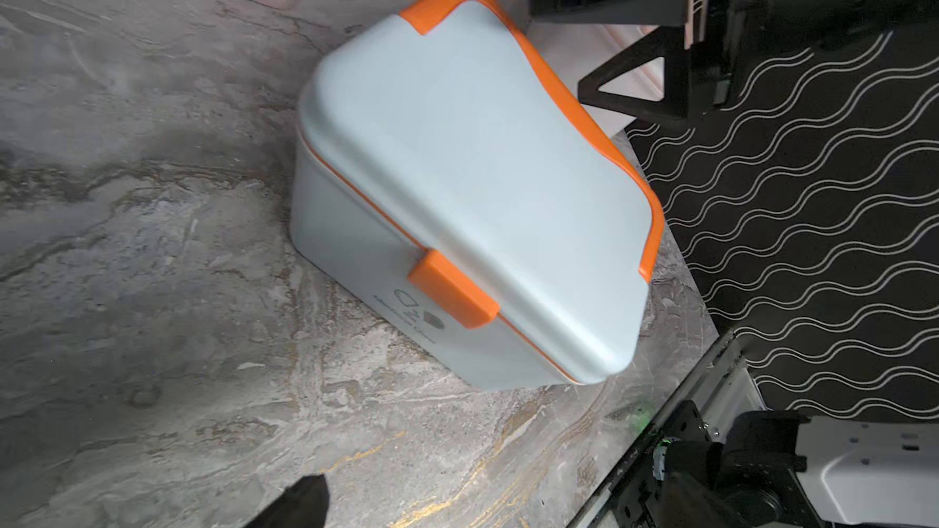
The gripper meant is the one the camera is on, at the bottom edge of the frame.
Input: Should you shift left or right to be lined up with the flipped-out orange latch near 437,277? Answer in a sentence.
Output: To bring the tool in line with the flipped-out orange latch near 437,277, nudge it left.
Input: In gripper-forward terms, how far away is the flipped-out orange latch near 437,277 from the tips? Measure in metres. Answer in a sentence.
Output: In the gripper's forward direction, the gap from the tips to the flipped-out orange latch near 437,277 measures 0.098 m.
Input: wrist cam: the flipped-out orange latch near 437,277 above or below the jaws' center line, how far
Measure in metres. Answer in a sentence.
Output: In the end effector's frame, the flipped-out orange latch near 437,277's up/down displacement from the approach line is 0.018 m up.
